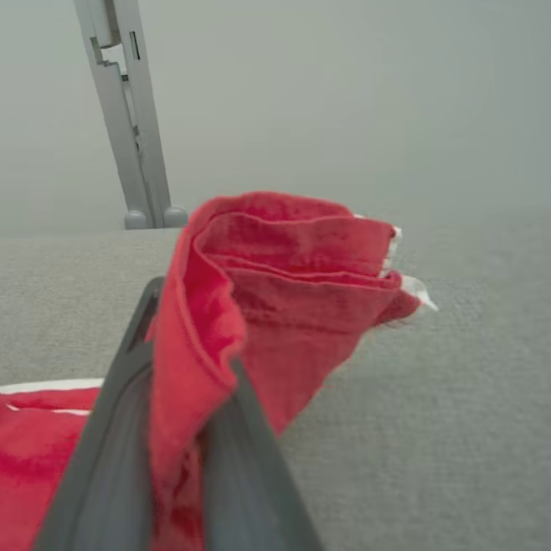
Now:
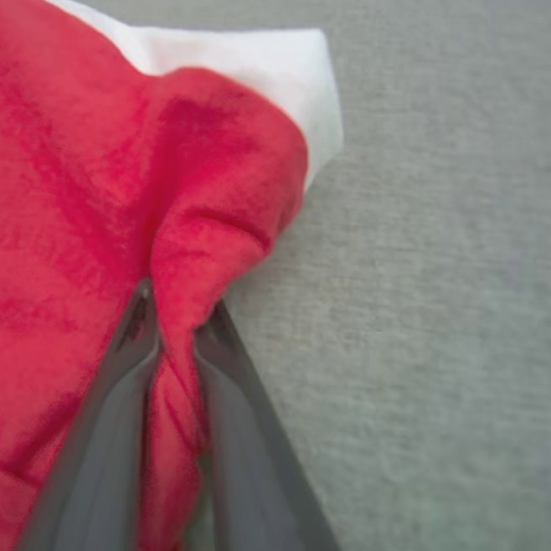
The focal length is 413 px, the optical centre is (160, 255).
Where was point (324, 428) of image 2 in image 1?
out of view
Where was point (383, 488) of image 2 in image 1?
out of view
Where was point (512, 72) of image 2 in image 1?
hidden
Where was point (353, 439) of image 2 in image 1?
out of view
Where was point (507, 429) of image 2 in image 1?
out of view
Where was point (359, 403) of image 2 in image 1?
out of view
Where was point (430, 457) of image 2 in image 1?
out of view
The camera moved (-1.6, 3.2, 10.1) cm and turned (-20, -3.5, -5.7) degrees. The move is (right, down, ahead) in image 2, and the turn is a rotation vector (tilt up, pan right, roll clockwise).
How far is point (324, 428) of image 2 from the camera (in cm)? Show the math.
In image 1: out of view, so can't triangulate
Estimated depth ≈ 7.8 cm
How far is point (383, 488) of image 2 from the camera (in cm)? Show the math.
In image 1: out of view, so can't triangulate
Estimated depth ≈ 7.2 cm
